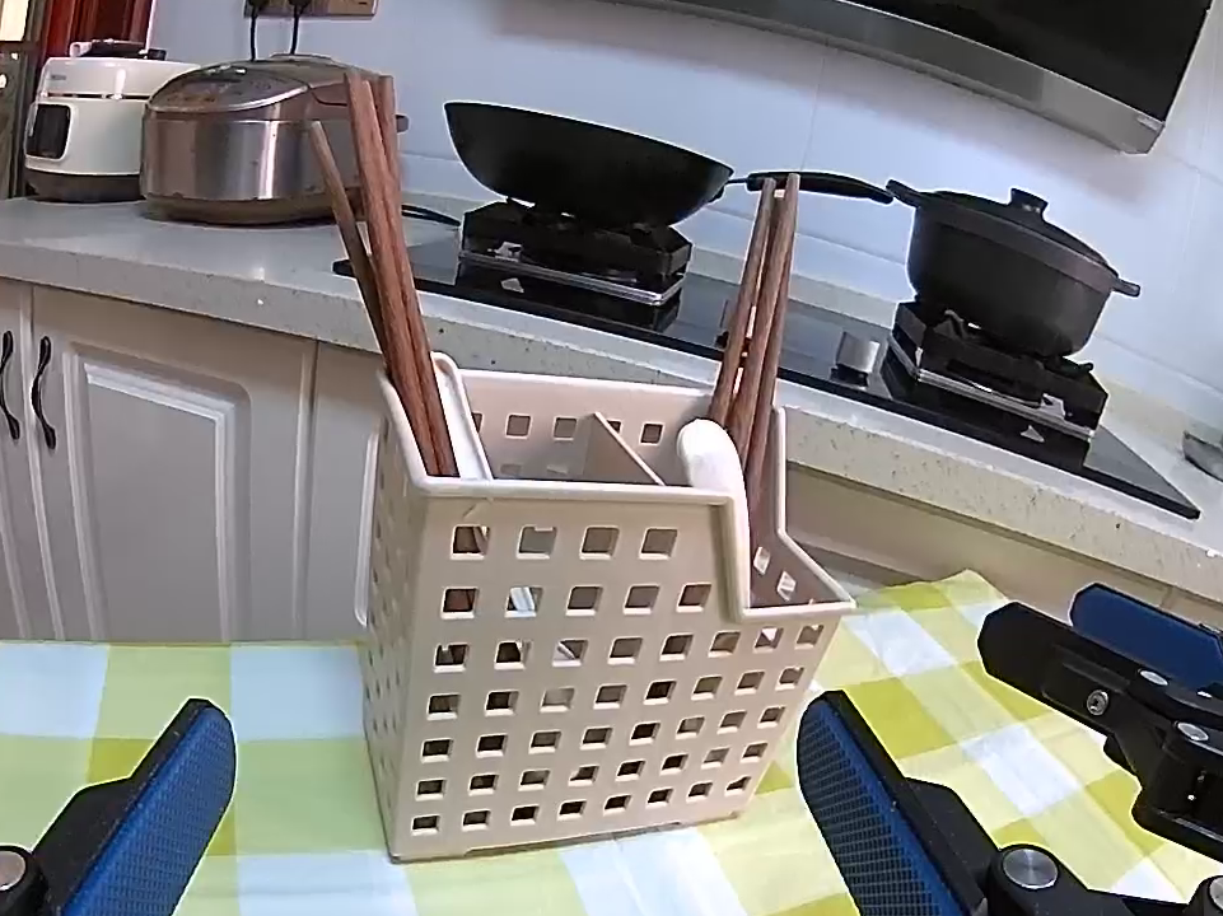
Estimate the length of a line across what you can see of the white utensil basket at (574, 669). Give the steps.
Real size ≈ 16.0 cm
Edges: (608, 382), (608, 833)
Size in the image = 833 − 382 = 451 px
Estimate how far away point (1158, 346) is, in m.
0.861
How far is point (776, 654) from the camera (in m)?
0.241
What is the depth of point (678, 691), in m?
0.236
